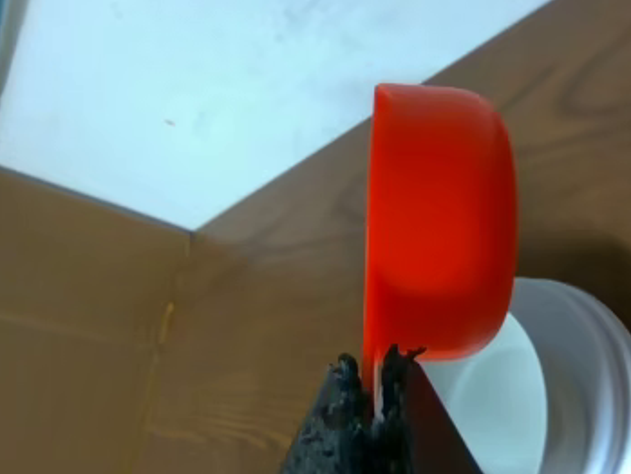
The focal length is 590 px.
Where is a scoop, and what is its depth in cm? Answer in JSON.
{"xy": [442, 181], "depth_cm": 10.4}
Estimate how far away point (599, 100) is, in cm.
39.0
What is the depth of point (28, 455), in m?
0.84
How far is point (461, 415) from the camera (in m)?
0.34
